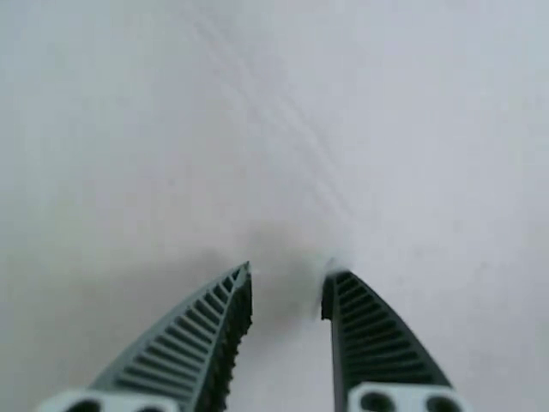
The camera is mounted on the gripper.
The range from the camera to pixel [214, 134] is 156 millimetres.
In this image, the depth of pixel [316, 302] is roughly 156 millimetres.
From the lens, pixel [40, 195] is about 157 millimetres away.
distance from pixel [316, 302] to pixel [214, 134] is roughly 79 millimetres
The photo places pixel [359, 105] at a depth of 156 millimetres.
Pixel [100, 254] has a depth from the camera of 157 millimetres.
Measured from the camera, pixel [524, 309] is 156 millimetres away.
